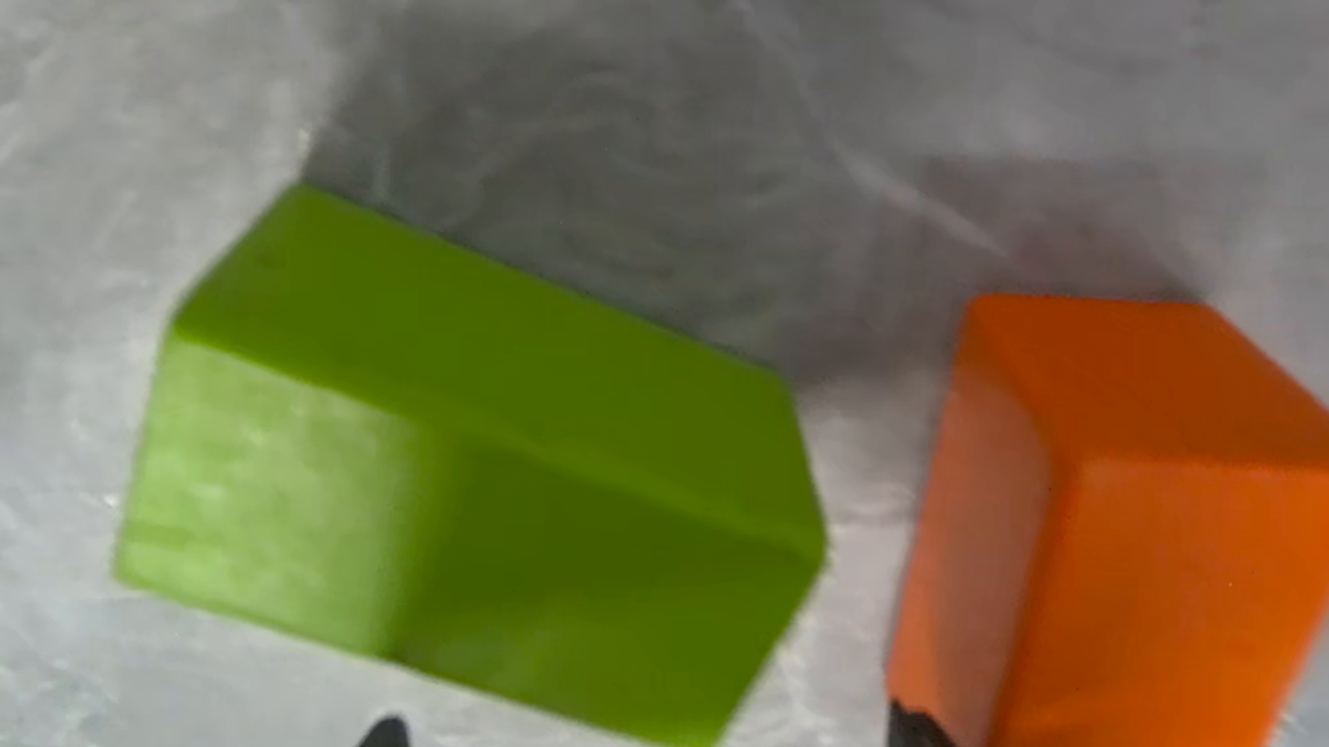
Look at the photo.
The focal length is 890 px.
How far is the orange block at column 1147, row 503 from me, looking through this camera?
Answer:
From the lens, the orange block at column 1147, row 503 is about 8.0 centimeters away.
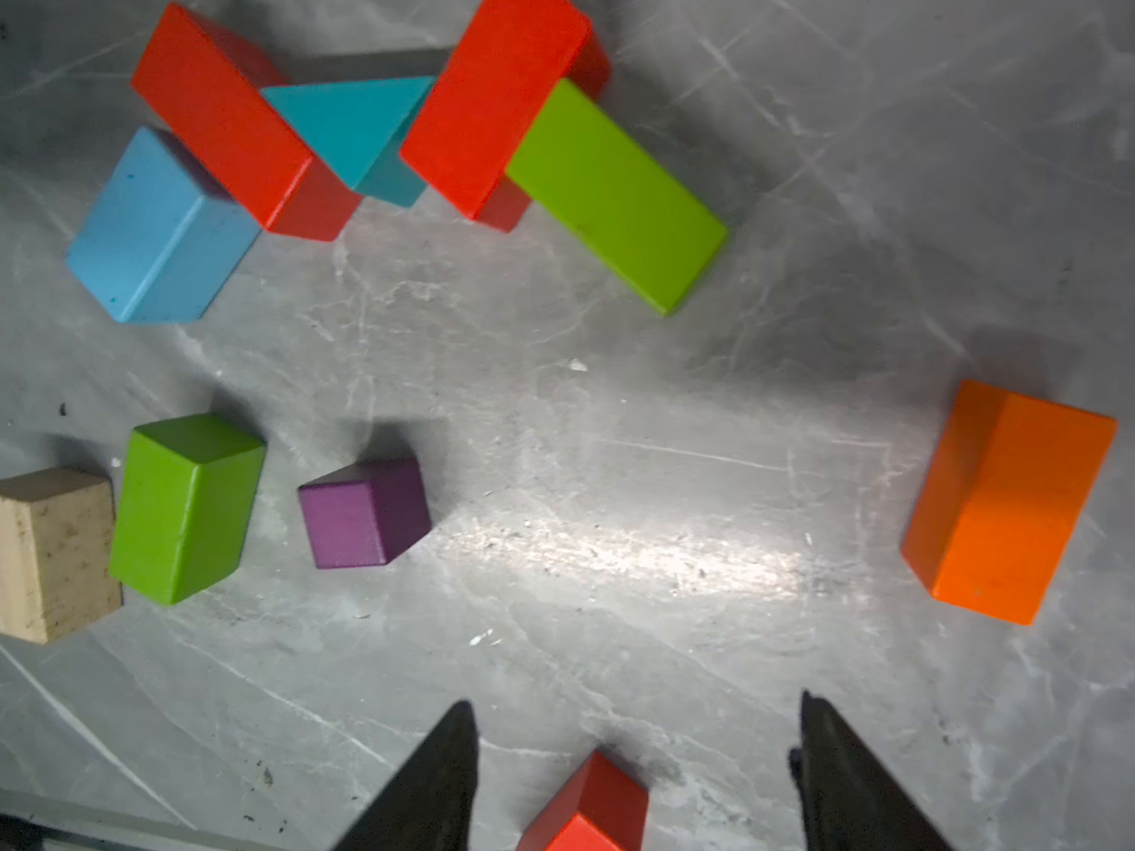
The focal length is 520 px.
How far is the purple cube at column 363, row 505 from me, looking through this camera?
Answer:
From the lens, the purple cube at column 363, row 505 is about 18.0 centimeters away.
